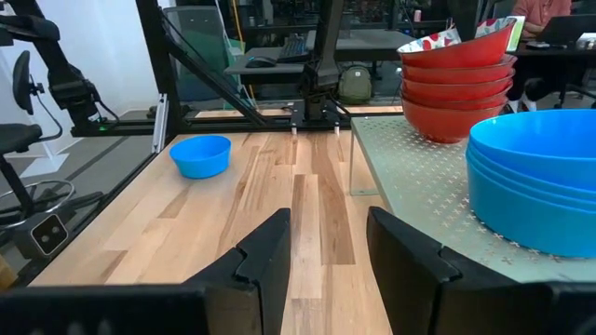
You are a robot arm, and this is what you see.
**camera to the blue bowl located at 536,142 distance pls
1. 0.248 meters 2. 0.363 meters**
1

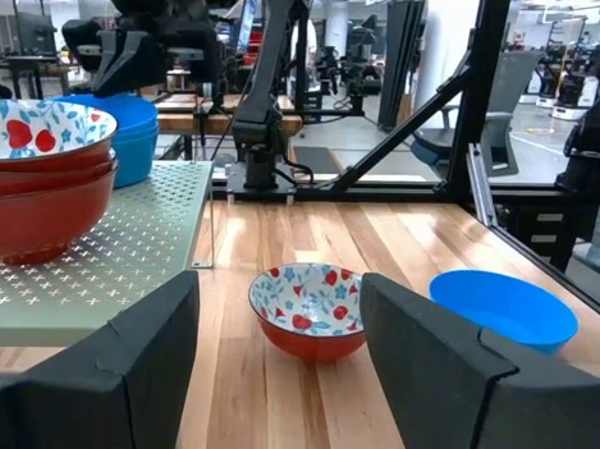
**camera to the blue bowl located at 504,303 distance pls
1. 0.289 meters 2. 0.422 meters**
2

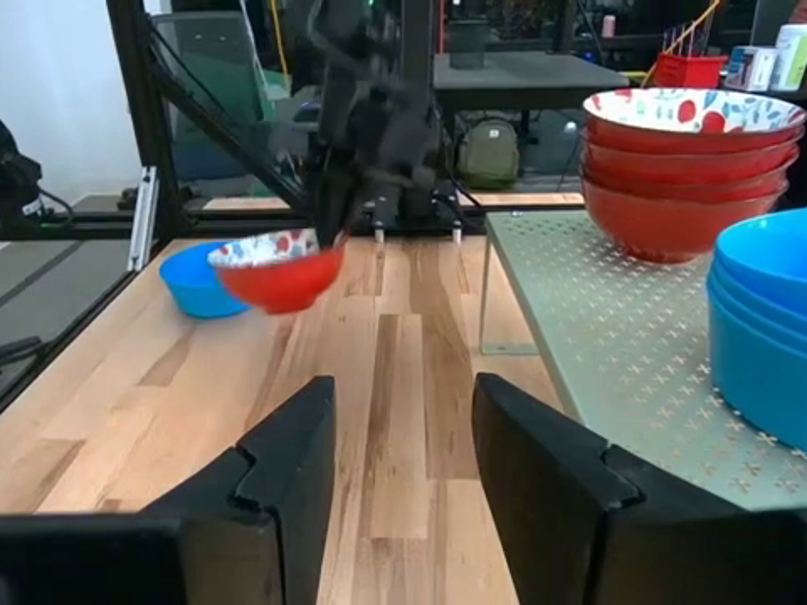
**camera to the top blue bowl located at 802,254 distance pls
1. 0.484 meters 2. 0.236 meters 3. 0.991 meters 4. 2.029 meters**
2

